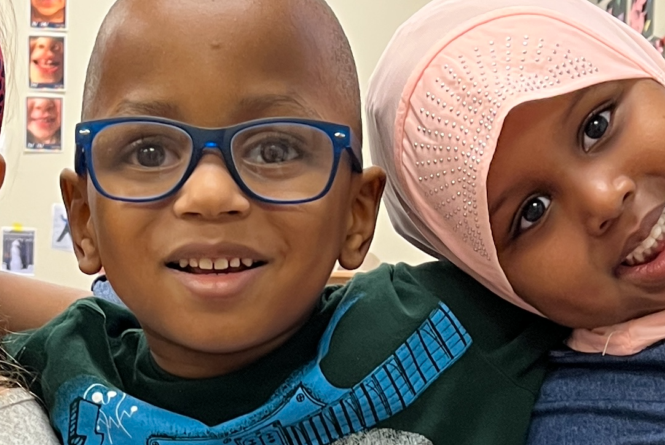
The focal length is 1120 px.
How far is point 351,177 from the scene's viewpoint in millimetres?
951

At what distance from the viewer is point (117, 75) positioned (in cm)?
93

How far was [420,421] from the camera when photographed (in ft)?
2.96

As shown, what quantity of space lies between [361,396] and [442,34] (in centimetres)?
33

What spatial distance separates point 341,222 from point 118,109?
205mm

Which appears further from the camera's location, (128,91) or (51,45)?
(51,45)

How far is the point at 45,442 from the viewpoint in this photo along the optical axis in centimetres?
94

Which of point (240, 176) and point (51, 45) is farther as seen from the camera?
point (51, 45)

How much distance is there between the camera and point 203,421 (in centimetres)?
91

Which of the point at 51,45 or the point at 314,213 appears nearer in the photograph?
the point at 314,213

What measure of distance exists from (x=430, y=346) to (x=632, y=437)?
18 cm

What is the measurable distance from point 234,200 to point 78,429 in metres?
0.25

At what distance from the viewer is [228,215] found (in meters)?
0.88

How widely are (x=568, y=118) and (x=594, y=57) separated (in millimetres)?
58

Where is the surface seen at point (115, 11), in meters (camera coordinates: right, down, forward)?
(-0.19, -0.18, 0.97)

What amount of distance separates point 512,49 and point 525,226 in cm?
15

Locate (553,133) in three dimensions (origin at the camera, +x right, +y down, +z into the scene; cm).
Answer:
(18, -7, 93)

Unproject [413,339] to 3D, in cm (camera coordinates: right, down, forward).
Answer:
(7, 10, 93)

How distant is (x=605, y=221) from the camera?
2.93 ft

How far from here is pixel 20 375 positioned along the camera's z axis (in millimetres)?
1014

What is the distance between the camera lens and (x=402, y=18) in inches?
152
